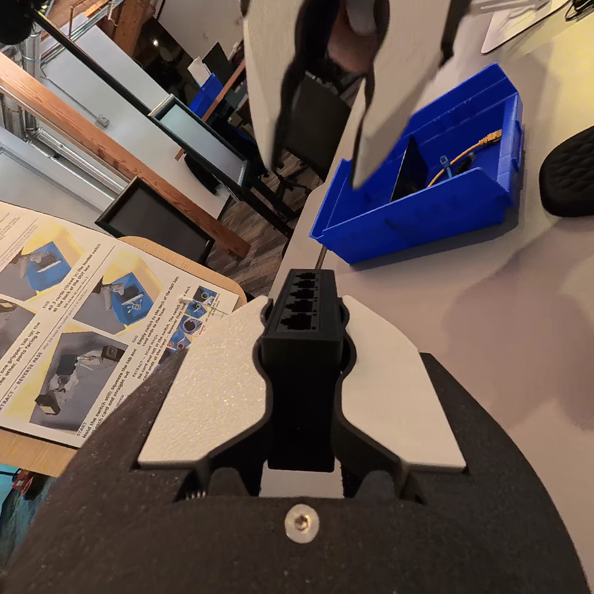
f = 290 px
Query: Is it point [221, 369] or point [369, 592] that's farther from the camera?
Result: point [221, 369]
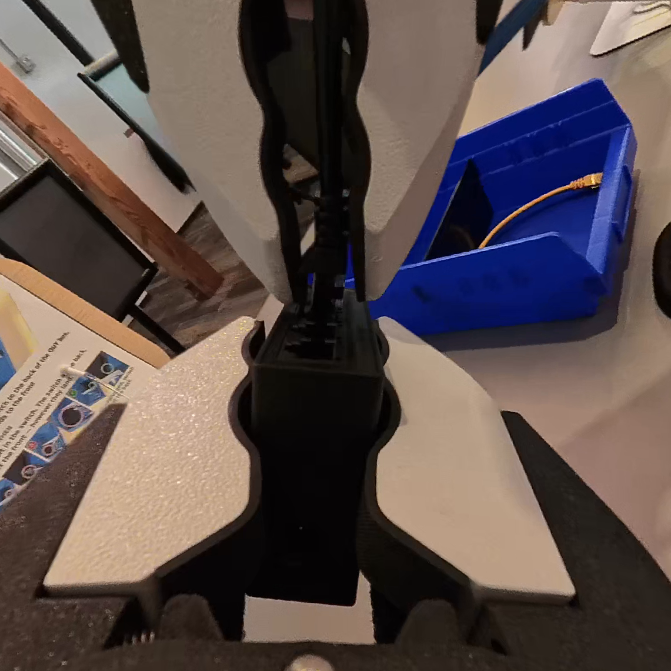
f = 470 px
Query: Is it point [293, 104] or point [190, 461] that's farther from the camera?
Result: point [293, 104]
